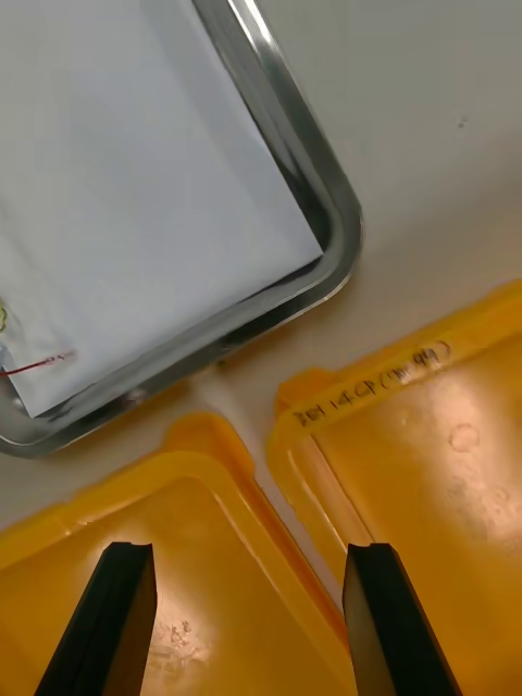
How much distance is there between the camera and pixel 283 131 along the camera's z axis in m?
0.221

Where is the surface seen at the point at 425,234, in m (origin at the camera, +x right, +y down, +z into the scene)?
(0.100, -0.065, 0.246)

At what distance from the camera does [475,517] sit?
0.287 metres

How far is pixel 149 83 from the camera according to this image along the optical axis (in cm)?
23.0

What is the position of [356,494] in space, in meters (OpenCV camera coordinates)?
(0.070, 0.098, 0.286)

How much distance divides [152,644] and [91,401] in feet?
0.667

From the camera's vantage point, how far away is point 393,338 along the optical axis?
0.859 feet

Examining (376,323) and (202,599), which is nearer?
(376,323)

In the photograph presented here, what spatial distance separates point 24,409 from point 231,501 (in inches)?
6.07

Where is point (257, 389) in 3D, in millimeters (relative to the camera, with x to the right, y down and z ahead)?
(3, 27, 275)

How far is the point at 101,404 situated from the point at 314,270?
14.6 cm

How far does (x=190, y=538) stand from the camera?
29.9cm

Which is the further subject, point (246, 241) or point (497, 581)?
point (497, 581)

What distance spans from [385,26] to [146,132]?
13.8 centimetres

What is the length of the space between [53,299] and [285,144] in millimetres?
163

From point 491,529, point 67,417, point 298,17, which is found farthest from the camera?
point 491,529

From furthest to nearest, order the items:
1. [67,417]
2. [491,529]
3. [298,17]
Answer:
1. [491,529]
2. [67,417]
3. [298,17]

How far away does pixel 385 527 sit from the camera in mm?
292

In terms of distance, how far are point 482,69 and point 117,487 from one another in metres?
0.290

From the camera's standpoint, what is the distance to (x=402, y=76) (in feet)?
0.746

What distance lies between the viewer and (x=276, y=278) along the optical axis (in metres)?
0.249

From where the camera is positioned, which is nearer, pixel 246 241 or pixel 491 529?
pixel 246 241

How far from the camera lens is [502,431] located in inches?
10.70
